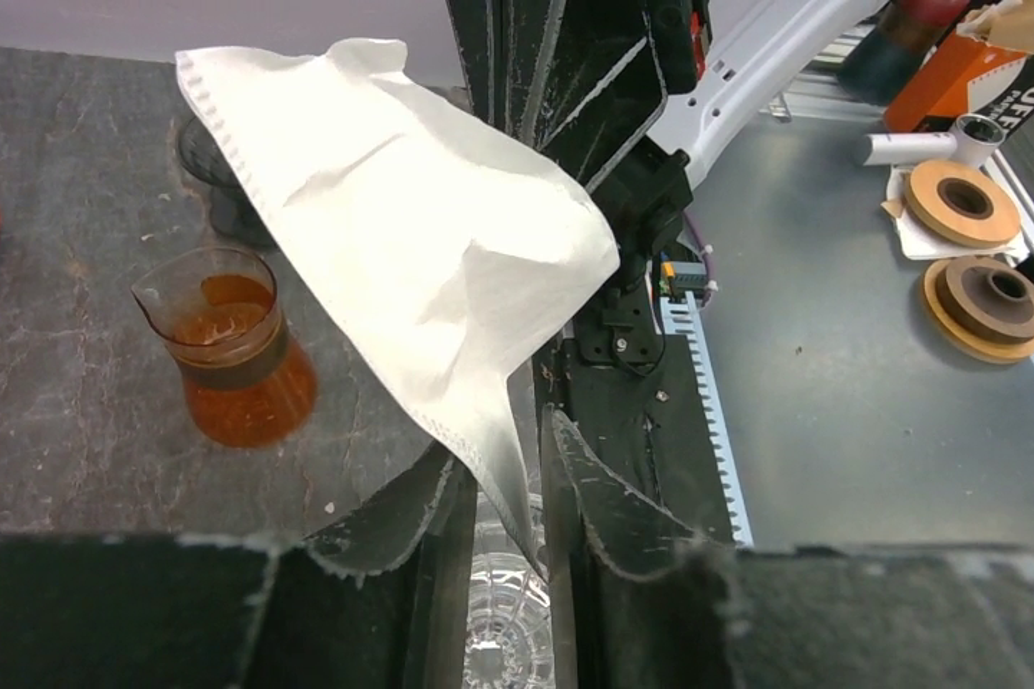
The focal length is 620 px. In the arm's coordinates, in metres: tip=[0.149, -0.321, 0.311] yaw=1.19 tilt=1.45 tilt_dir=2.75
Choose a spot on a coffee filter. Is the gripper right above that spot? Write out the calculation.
Coffee filter: at (415, 230)
Spot straight below the gripper: (466, 623)
Error right in the image ≈ -0.023 m
Error up in the image ≈ 0.022 m
Image right, in the arm's axes = (cos(yaw), sin(yaw)) = (cos(1.19), sin(1.19)) = (0.372, 0.928)
Image up, in the arm's axes = (-sin(yaw), cos(yaw)) = (-0.928, 0.372)
Move = error right * image right + error up * image up = -0.023 * (0.372, 0.928) + 0.022 * (-0.928, 0.372) = (-0.029, -0.013) m
Goal = tip + move = (0.149, -0.321) + (-0.029, -0.013) = (0.120, -0.334) m
Distance to move = sqrt((-0.029)^2 + (-0.013)^2) = 0.032 m
Lined up (within 0.02 m)? 0.032 >= 0.02, so no
